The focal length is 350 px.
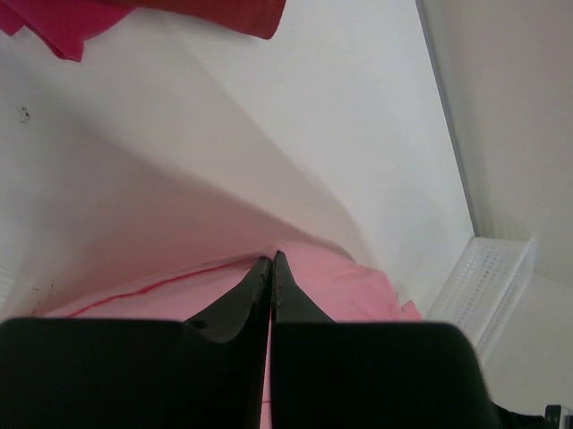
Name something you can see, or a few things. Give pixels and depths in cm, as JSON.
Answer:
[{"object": "crimson-pink t-shirt", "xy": [54, 27], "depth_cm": 14.1}]

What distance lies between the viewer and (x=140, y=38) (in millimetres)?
182

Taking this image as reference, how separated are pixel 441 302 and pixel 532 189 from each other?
0.940 ft

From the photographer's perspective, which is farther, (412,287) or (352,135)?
(412,287)

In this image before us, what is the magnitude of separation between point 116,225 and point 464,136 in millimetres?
497

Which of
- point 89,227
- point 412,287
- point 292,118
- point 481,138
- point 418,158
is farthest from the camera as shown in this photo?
point 412,287

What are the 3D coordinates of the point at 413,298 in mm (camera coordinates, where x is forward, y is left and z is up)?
(625, -226, -145)

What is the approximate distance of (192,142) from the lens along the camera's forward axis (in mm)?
224

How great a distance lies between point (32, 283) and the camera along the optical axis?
0.618ft

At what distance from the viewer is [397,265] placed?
525mm

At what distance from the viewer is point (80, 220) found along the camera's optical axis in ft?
0.635

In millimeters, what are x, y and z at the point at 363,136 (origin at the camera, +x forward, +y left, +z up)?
(350, -76, 81)

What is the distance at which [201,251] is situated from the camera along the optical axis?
0.260 meters

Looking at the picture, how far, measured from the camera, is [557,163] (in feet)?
1.511

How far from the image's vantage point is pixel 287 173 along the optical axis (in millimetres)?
295

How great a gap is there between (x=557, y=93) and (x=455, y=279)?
0.444 m

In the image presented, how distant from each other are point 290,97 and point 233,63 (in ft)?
0.187

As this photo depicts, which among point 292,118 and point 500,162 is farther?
point 500,162
